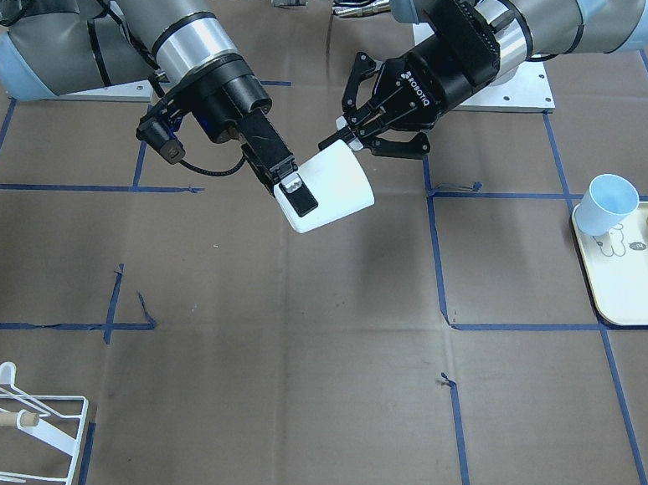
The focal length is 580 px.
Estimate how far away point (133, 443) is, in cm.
76.5
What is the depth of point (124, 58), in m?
0.654
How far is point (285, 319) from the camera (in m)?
0.860
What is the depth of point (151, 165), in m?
0.986
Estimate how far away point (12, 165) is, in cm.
97.7
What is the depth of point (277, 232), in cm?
93.1
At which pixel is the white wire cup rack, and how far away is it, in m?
(39, 462), 0.746 m
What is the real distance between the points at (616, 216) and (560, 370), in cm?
26.0
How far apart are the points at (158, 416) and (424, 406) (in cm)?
36.0
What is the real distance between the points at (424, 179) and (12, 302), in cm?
67.2
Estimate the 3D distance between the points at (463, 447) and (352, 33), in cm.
78.3
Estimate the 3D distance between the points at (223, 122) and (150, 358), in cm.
41.1
